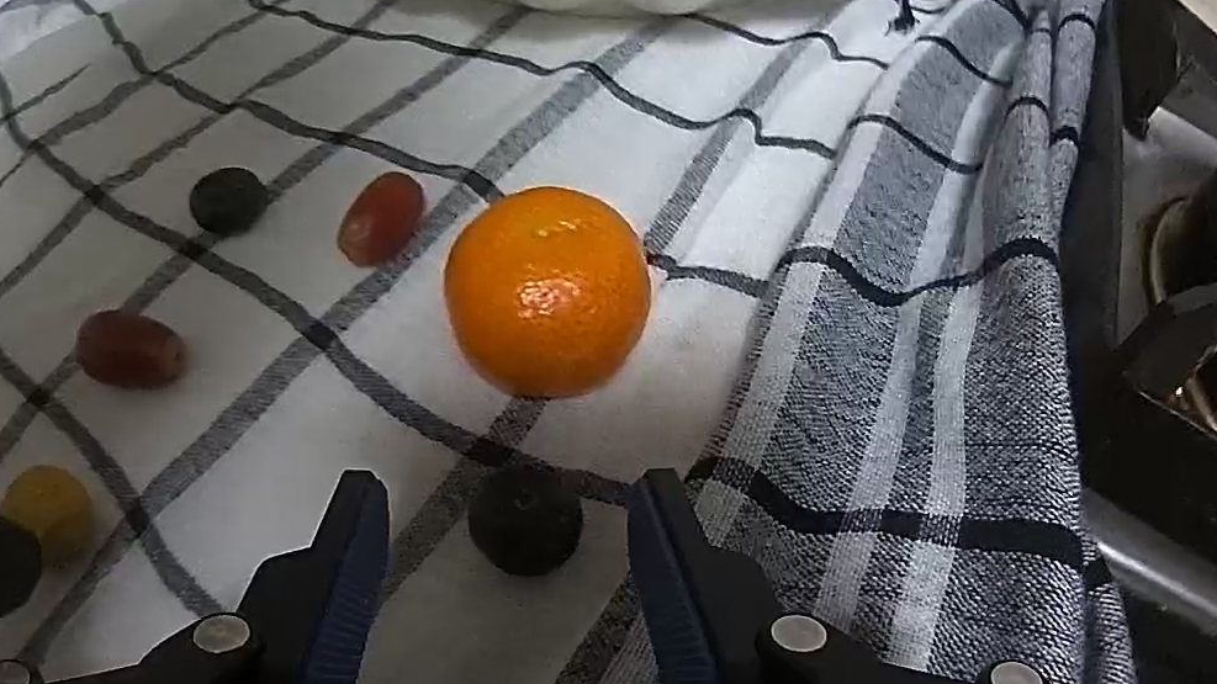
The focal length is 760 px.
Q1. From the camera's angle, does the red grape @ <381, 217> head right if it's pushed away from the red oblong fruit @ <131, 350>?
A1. yes

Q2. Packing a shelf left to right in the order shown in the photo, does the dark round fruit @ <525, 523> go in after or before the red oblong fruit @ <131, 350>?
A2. after

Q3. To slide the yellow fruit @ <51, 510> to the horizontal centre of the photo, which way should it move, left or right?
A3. right

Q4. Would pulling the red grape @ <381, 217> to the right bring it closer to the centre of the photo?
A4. yes

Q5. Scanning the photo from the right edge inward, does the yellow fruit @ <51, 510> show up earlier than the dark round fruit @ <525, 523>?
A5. no

